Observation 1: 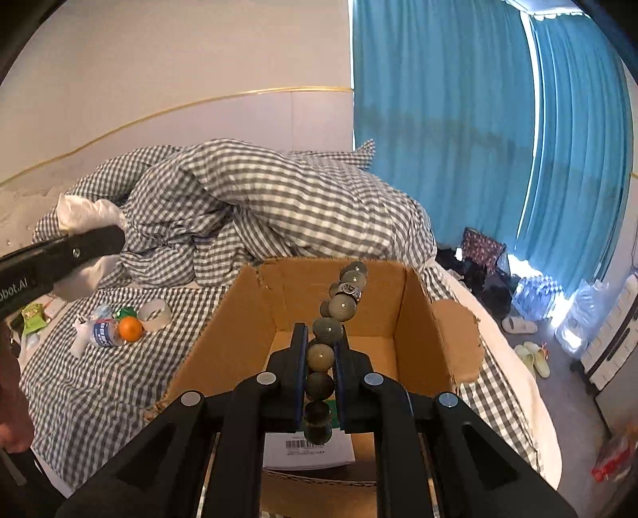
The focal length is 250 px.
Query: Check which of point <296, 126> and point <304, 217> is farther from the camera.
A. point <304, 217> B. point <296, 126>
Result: B
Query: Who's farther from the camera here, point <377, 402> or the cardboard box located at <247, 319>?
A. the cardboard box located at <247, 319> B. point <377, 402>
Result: A
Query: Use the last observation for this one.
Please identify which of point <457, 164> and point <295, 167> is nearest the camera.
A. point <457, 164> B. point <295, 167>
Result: B
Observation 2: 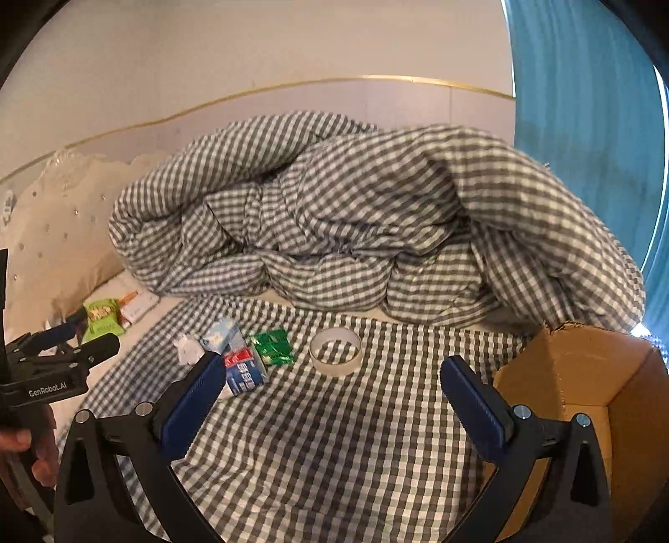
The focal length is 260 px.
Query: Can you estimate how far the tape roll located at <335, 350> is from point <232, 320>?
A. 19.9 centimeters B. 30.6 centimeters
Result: A
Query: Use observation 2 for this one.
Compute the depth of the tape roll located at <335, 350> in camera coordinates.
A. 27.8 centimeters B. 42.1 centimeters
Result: B
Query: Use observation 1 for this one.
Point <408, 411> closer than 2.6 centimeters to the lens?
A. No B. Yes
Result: A
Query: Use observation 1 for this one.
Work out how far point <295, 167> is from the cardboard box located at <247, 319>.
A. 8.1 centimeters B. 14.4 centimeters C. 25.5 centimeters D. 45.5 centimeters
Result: C
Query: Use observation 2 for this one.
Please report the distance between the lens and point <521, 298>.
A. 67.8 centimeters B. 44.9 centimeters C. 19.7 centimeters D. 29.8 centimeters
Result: D
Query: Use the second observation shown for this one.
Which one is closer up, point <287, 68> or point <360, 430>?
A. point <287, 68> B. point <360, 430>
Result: B
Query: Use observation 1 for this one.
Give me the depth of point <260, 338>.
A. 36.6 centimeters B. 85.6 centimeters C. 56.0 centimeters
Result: A
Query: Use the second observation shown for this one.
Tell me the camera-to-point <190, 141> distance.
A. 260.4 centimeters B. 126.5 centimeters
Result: B
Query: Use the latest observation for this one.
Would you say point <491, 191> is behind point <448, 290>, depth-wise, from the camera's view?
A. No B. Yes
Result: A
